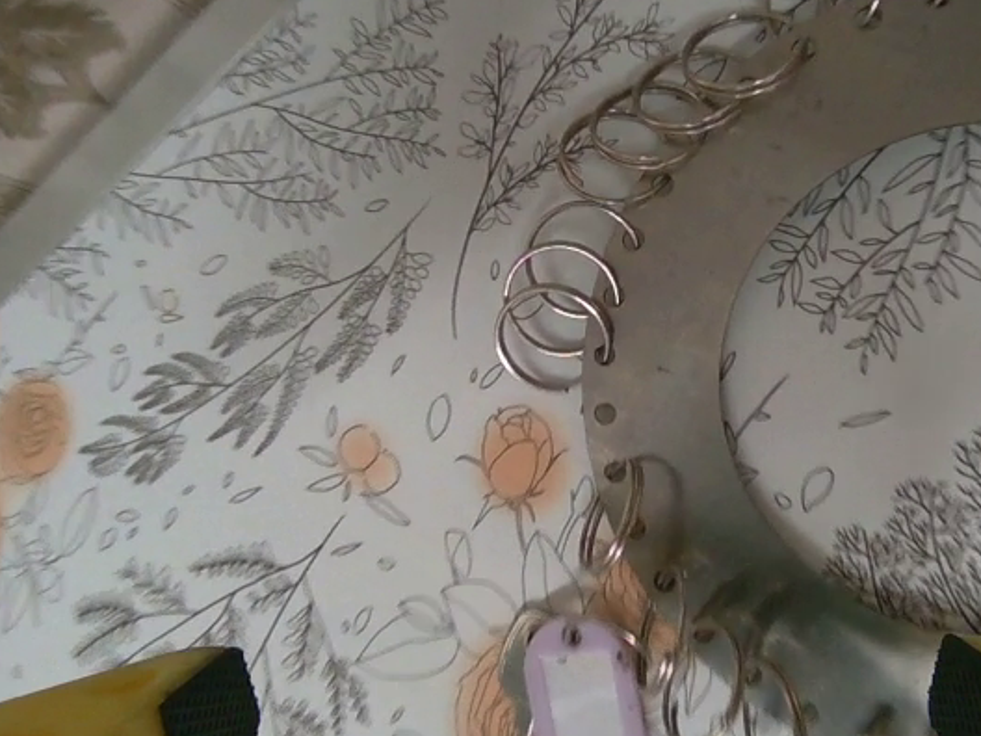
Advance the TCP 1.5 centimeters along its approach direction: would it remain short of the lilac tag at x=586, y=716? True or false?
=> true
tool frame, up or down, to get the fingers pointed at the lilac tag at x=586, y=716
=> down
